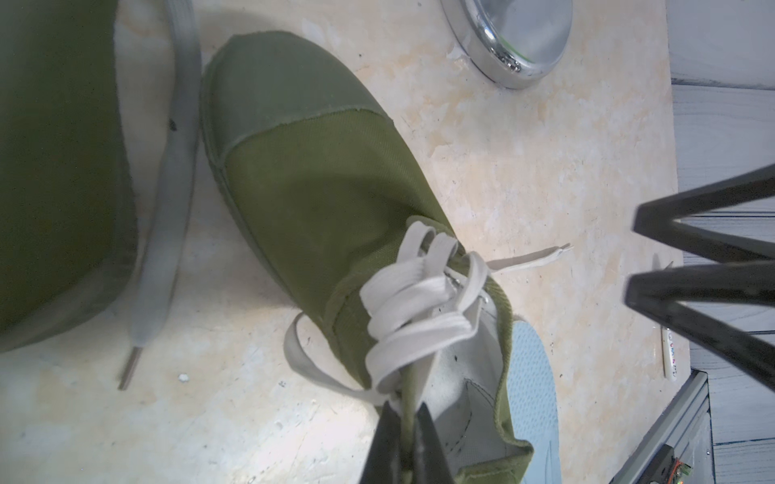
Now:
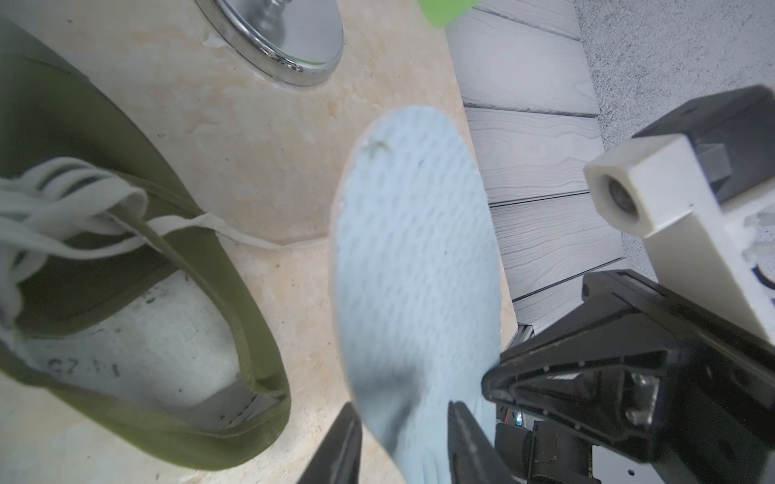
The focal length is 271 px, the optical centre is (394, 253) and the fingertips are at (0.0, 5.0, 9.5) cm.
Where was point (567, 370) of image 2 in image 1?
out of view
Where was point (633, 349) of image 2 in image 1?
out of view
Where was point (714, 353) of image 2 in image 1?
out of view
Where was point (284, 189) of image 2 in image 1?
[493, 210]
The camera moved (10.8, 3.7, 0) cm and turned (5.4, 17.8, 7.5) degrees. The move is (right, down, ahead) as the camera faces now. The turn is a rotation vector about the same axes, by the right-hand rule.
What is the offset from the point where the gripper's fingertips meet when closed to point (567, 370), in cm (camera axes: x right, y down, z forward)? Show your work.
Same point in image 1: out of view, so can't triangulate
Estimated depth ≈ 12.2 cm
Right of the camera ≈ 7.8 cm
Down from the camera ≈ 4.9 cm
From the fingertips = (right, down, depth) − fingertips = (7.8, 4.9, 12.2) − (0.0, 5.0, 9.5) = (7.8, -0.1, 2.7) cm
Would closing now pinch that exact spot? no
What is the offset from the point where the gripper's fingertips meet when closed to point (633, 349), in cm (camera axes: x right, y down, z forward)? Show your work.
Same point in image 1: out of view, so can't triangulate
Estimated depth ≈ 11.0 cm
Right of the camera ≈ 9.7 cm
Down from the camera ≈ 3.6 cm
From the fingertips = (right, down, depth) − fingertips = (9.7, 3.6, 11.0) − (0.0, 5.0, 9.5) = (9.7, -1.4, 1.5) cm
Would closing now pinch that exact spot? no
